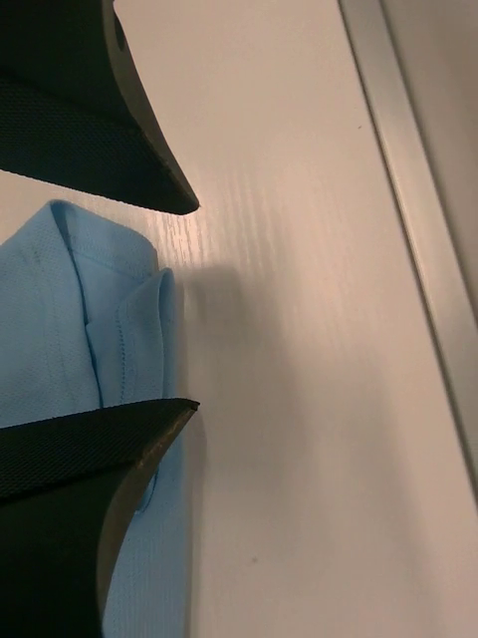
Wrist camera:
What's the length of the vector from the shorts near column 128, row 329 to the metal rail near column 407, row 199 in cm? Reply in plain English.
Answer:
approx 15.4 centimetres
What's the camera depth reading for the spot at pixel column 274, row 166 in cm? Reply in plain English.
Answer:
The camera is 20.2 centimetres from the spot at pixel column 274, row 166.
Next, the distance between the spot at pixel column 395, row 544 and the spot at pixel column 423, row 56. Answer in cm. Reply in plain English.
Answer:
About 23.5 centimetres, straight-line.
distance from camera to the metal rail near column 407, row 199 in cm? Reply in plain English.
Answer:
About 19.6 centimetres.
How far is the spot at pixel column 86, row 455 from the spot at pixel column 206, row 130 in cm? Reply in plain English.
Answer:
About 17.8 centimetres, straight-line.
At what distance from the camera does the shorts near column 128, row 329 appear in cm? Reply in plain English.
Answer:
It's 19.2 centimetres away.
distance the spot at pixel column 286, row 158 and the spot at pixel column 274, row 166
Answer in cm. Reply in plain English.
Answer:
Approximately 0.7 centimetres.
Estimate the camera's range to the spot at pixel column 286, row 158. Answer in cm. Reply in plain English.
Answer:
It's about 20.2 centimetres away.
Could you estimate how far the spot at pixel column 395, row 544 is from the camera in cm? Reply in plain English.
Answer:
It's roughly 17.7 centimetres from the lens.
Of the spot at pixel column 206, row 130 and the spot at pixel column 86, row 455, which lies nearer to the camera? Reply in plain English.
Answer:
The spot at pixel column 86, row 455 is closer.
